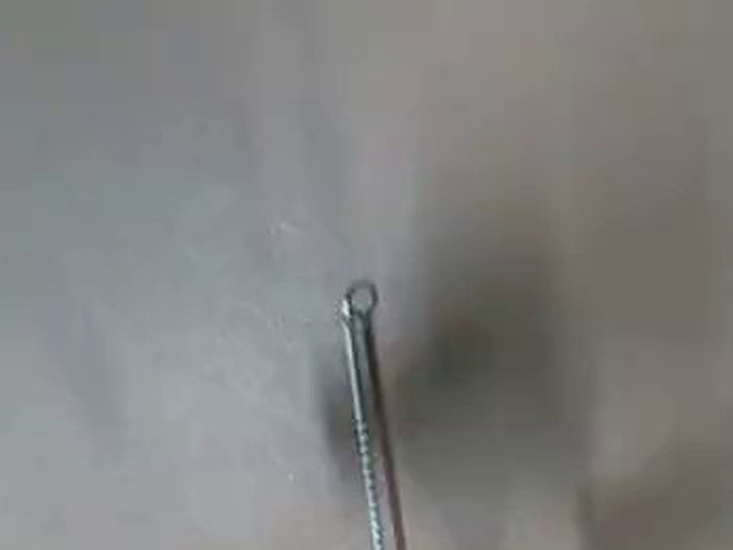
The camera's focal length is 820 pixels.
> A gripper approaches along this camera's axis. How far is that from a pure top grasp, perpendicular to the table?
27 deg
